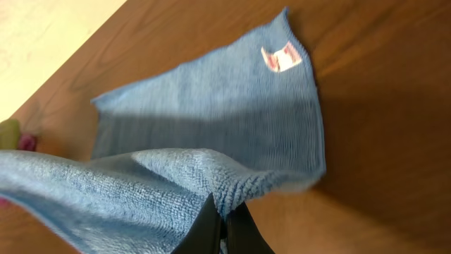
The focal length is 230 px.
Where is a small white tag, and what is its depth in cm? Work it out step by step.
Pixel: (280, 60)
Opposite edges: (265, 61), (296, 51)
Size in the image = sqrt((296 - 265)**2 + (61 - 51)**2) = 33 px
Real size ~ 2.8 cm
Depth = focal length * real size / size in the image = 230 * 2.8 / 33 = 19.5 cm
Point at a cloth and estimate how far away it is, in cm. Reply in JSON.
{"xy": [210, 128], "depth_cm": 22.1}
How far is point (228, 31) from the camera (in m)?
0.250
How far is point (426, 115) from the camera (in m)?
0.135
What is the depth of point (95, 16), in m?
0.453
